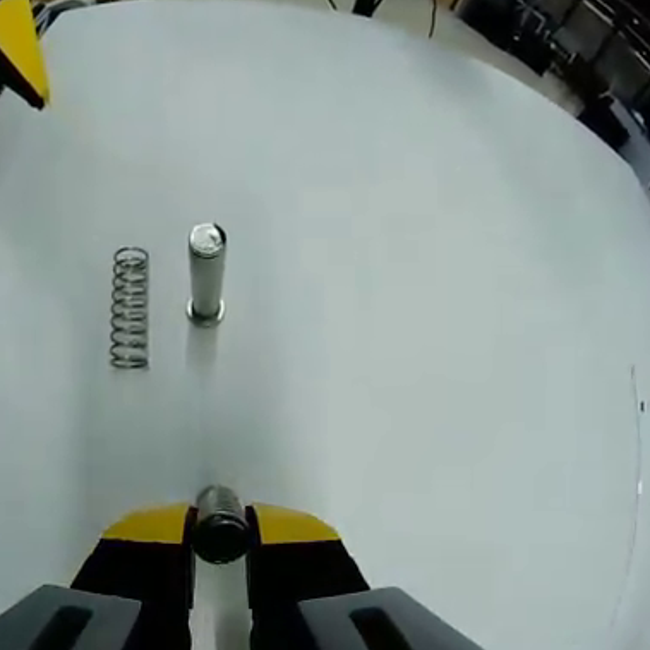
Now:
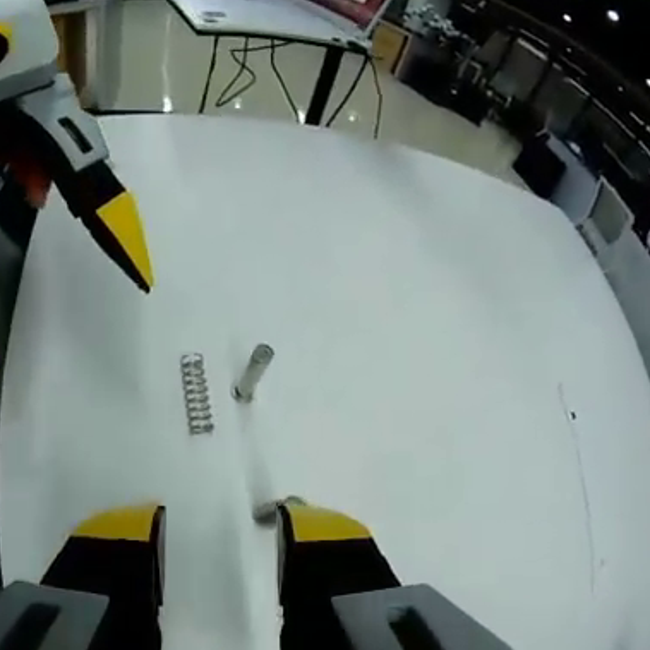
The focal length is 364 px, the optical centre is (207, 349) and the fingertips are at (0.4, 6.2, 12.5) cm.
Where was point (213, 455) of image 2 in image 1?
[141, 403]
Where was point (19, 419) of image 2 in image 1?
out of view
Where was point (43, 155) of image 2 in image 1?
out of view
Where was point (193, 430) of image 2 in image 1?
[115, 363]
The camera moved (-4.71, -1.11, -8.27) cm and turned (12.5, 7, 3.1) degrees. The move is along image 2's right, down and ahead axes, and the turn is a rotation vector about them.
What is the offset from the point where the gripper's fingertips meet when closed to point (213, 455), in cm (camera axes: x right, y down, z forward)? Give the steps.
Match in image 1: (141, 403)
Lens distortion: small
Corrected for the turn = (141, 403) rotated by (-12.5, -7, -3.1) degrees = (94, 497)
Parallax in x = 94 - 213 = -119 px
Pixels from centre = 94 - 207 = -113 px
Depth = (focal length · move right - pixels from centre · move ahead) / parallax = (364 · (-4.71) - (-113) · (-8.27)) / (-119) = (-1714.44 - 934.51) / (-119) = -2648.95 / (-119) = 22.3 cm
Right of the camera ≈ 0.4 cm
Down from the camera ≈ 6.7 cm
From the fingertips = (right, down, depth) - fingertips = (0.4, 6.7, 22.3) - (0.4, 6.2, 12.5) = (0.0, 0.5, 9.8) cm
Between the fingers? no
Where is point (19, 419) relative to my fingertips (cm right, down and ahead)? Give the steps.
Match in image 1: out of view, so can't triangulate
Depth ≈ 22.1 cm
Right of the camera ≈ -12.8 cm
Down from the camera ≈ 4.8 cm
From the fingertips = (right, down, depth) - fingertips = (-12.8, 4.8, 22.1) - (0.4, 6.2, 12.5) = (-13.2, -1.4, 9.6) cm
Between the fingers? no
